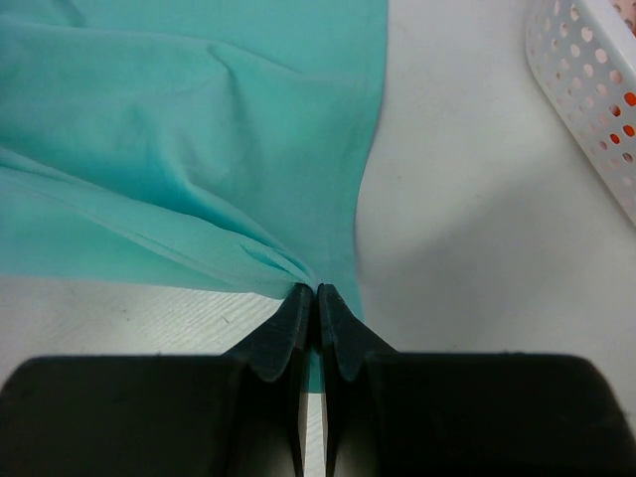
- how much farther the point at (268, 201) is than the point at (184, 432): 0.219m.
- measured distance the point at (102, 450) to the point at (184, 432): 0.006m.
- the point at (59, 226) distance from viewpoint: 0.265m.
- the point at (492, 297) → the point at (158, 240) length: 0.211m.
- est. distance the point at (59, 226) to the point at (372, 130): 0.220m.
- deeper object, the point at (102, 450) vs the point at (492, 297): The point at (492, 297).
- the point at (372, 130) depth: 0.245m.
